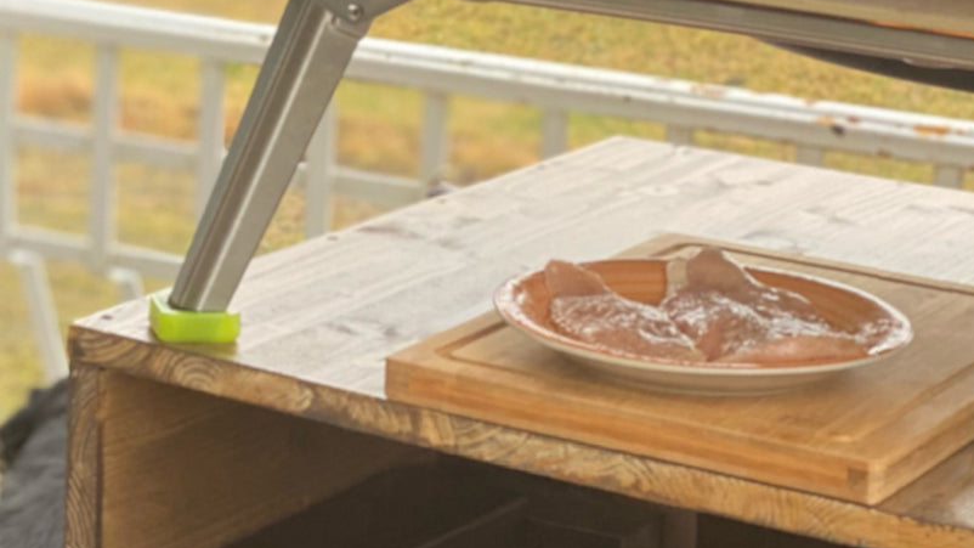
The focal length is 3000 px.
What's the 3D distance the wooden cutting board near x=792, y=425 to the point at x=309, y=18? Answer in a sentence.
Measured in 3D, the distance from the wooden cutting board near x=792, y=425 to the point at x=309, y=18 is 0.4 metres.

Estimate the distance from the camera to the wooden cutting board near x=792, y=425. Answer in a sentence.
The photo places the wooden cutting board near x=792, y=425 at a depth of 1.6 metres.

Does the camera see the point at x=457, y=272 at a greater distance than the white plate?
Yes.

